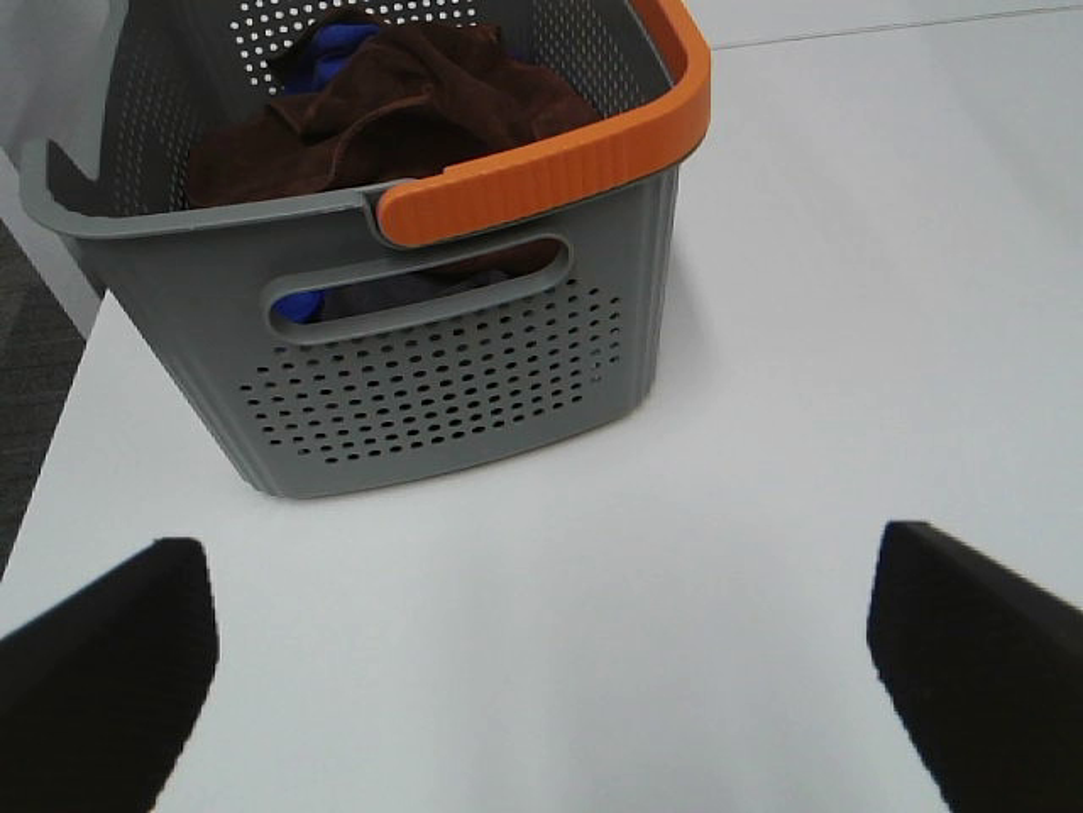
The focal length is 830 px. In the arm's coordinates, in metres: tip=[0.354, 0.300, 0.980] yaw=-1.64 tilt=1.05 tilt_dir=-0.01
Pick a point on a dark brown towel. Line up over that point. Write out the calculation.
Dark brown towel: pixel (398, 105)
Where the gripper would land: below the picture
Offset right in the picture ~ -0.087 m
Offset up in the picture ~ 0.345 m
Picture right, in the arm's axes = (cos(yaw), sin(yaw)) = (cos(-1.64), sin(-1.64)) = (-0.069, -0.998)
Picture up, in the arm's axes = (-sin(yaw), cos(yaw)) = (0.998, -0.069)
Move = offset right * picture right + offset up * picture up = -0.087 * (-0.069, -0.998) + 0.345 * (0.998, -0.069) = (0.350, 0.063) m
Target = tip + move = (0.354, 0.300) + (0.350, 0.063) = (0.704, 0.363) m
Distance to move = sqrt(0.350**2 + 0.063**2) = 0.356 m
Lined up already (within 0.02 m)? 0.356 >= 0.02, so no
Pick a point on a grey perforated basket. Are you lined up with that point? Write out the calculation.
Grey perforated basket: pixel (442, 381)
Where the gripper would land: below the picture
Offset right in the picture ~ -0.057 m
Offset up in the picture ~ 0.184 m
Picture right, in the arm's axes = (cos(yaw), sin(yaw)) = (cos(-1.64), sin(-1.64)) = (-0.069, -0.998)
Picture up, in the arm's axes = (-sin(yaw), cos(yaw)) = (0.998, -0.069)
Move = offset right * picture right + offset up * picture up = -0.057 * (-0.069, -0.998) + 0.184 * (0.998, -0.069) = (0.188, 0.044) m
Target = tip + move = (0.354, 0.300) + (0.188, 0.044) = (0.542, 0.344) m
Distance to move = sqrt(0.188**2 + 0.044**2) = 0.193 m
Lined up (within 0.02 m)? 0.193 >= 0.02, so no
